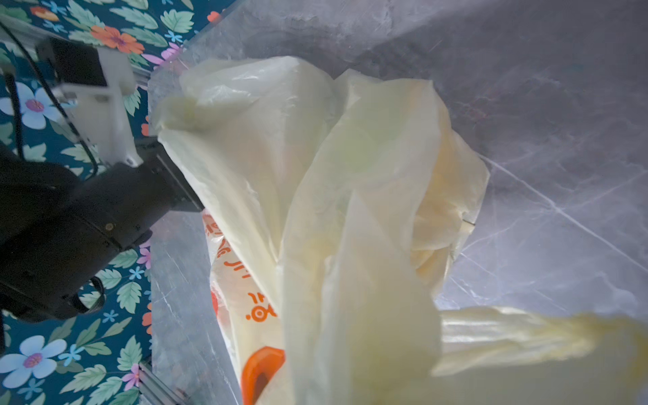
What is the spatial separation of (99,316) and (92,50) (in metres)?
0.684

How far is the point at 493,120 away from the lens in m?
0.192

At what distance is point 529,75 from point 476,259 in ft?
0.482

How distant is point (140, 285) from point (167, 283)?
19.0 centimetres

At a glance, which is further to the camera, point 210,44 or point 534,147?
point 210,44

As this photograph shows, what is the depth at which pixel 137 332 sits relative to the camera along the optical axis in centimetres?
62.2

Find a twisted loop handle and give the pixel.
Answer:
(519,336)

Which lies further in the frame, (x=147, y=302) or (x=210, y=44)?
(x=147, y=302)

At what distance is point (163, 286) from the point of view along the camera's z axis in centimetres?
54.4

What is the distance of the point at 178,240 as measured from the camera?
1.651 ft

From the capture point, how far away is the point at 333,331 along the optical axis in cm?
8.6

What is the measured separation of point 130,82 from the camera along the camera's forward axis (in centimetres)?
19.4

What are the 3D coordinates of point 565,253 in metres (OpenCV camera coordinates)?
(0.168, 0.040, 0.168)

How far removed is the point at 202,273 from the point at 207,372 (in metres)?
0.175

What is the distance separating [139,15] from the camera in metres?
0.451

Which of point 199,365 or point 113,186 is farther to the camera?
point 199,365

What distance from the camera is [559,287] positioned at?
0.555ft

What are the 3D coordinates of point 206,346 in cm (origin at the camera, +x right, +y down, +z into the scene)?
(-25.8, 27.5, 43.9)
